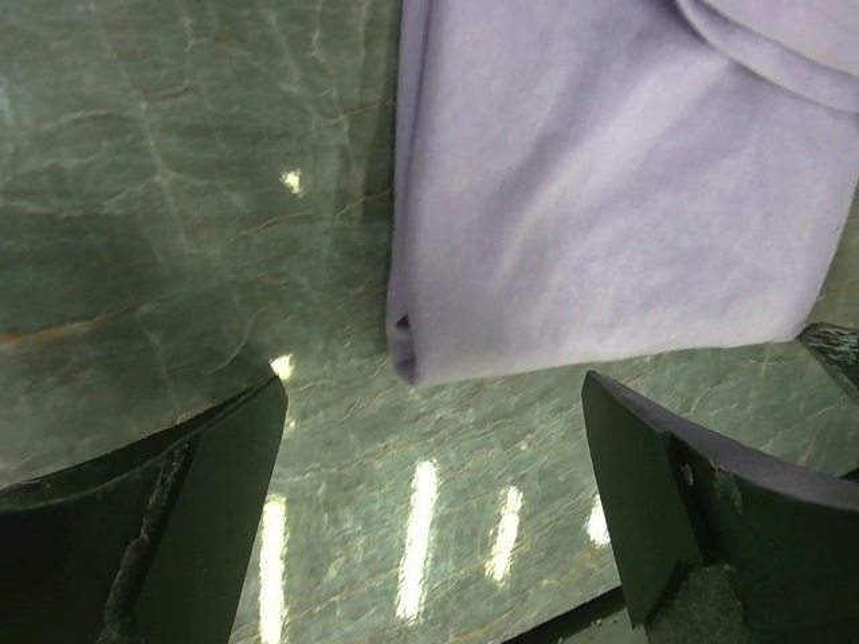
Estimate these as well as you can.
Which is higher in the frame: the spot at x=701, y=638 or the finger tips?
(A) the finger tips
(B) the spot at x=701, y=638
(A)
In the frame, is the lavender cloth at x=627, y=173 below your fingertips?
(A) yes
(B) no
(B)
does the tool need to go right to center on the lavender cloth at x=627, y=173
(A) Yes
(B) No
(A)
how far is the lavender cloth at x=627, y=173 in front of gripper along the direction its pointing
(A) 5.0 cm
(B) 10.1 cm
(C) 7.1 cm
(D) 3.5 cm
(C)
